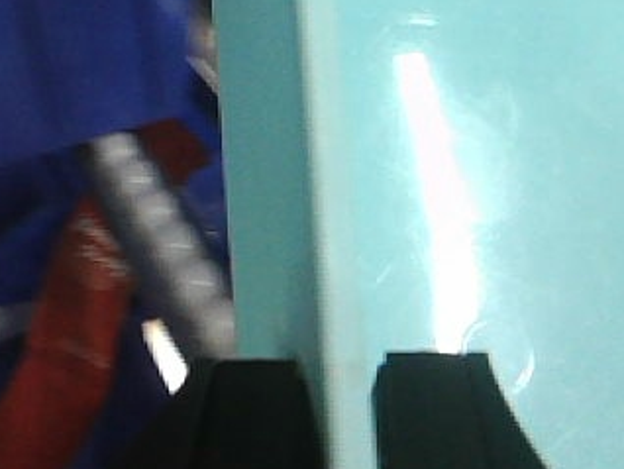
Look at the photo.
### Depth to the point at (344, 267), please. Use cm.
11.3 cm

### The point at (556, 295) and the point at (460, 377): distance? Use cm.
11.0 cm

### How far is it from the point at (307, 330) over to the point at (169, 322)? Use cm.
42.6 cm

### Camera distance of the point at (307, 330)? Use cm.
11.9 cm

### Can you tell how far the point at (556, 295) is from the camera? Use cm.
20.7 cm

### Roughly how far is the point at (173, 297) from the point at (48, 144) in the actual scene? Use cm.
13.3 cm

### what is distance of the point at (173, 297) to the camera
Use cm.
54.8 cm

